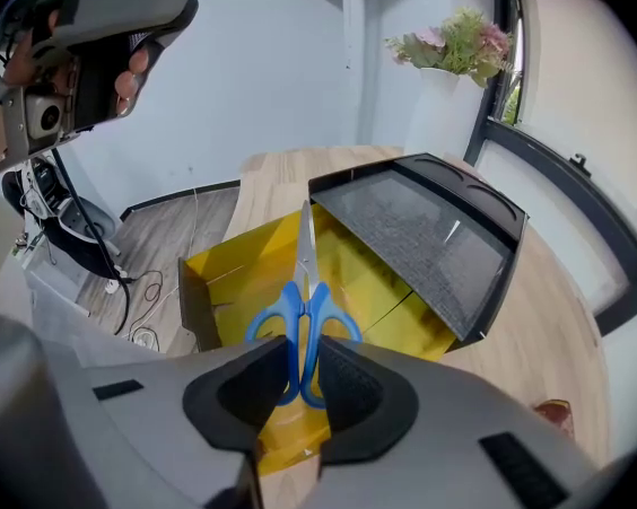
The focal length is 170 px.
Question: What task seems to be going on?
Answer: A gripper is holding scissors over a box, either putting them in or taking them out.

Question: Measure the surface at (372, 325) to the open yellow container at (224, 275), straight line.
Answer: Roughly 17.4 centimetres.

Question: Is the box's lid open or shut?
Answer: Open

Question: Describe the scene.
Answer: A gripper holds a pair of blue-handled scissors above a box with a yellow interior and a dark lid, on a light wooden table. Flowers in a white vase stand near a dark-framed window. Another handheld device is at the upper left, with cables on the wood-look floor below.

